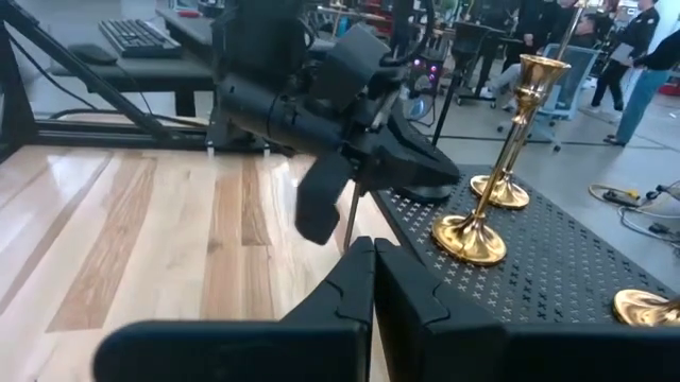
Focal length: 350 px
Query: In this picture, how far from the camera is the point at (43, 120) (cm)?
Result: 60.8 centimeters
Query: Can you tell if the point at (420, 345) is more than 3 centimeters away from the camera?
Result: yep
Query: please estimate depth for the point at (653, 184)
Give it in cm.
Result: 307.6 centimeters
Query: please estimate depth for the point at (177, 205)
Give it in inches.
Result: 19.9 inches
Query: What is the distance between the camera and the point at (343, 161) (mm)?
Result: 240 millimeters
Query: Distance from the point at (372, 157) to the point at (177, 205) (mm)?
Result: 365 millimeters
